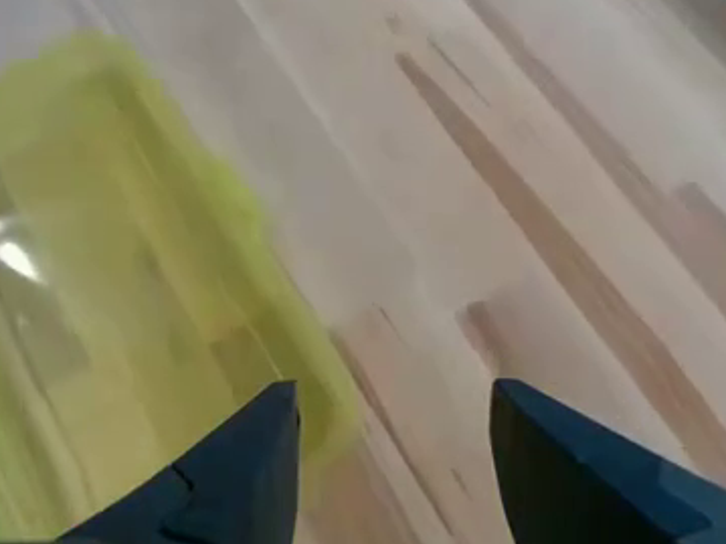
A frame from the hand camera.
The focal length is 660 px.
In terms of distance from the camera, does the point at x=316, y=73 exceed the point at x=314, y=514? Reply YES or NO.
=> YES
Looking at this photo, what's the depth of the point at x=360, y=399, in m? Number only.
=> 0.256
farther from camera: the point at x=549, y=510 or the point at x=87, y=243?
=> point at x=87, y=243
